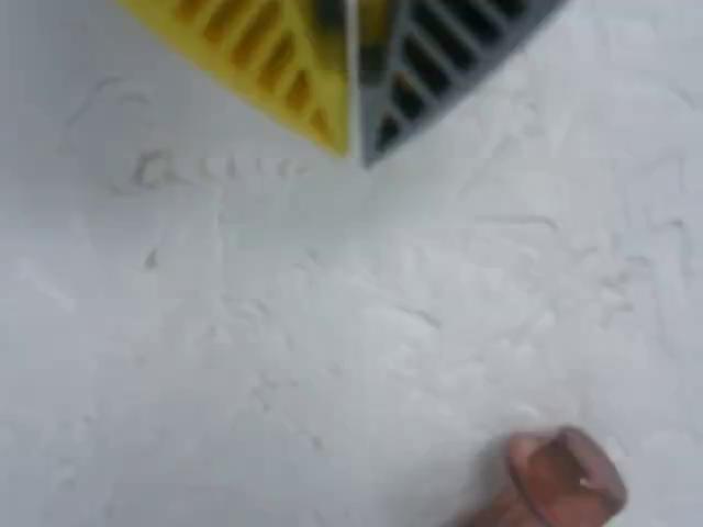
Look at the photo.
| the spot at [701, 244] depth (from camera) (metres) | 0.154 |
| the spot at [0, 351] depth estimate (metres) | 0.148 |
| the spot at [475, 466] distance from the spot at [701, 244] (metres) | 0.098 |
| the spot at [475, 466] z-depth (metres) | 0.147 |
